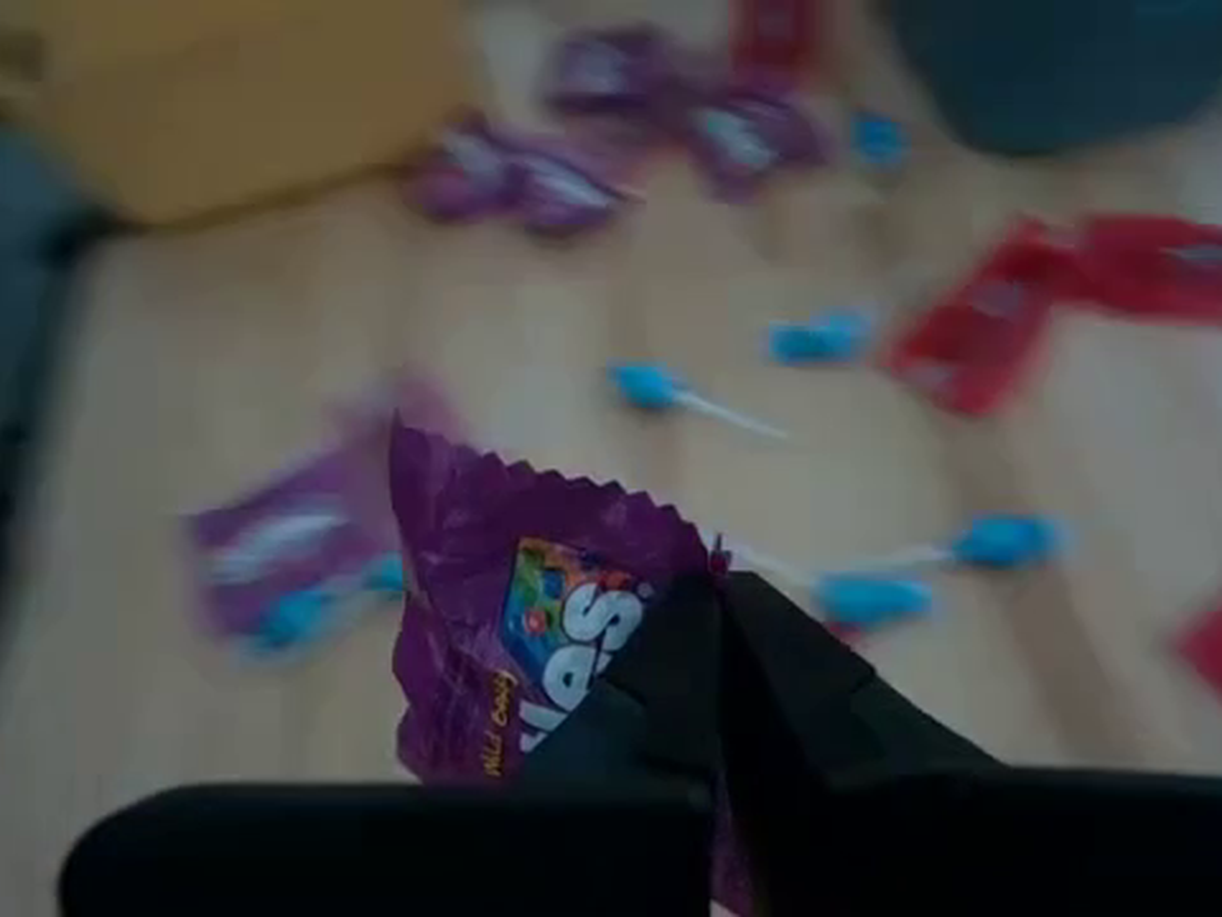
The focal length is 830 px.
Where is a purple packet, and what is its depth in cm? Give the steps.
Location: (467, 179)
Edges: (430, 215), (506, 140)
Size in pixels = √((506 - 430)² + (215 - 140)²) = 107 px
True size ≈ 6.5 cm
Distance = focal length × true size / size in pixels = 830 × 6.5 / 107 = 50.4 cm
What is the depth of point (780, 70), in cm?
48.7
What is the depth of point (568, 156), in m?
0.478
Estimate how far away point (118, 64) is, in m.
0.414
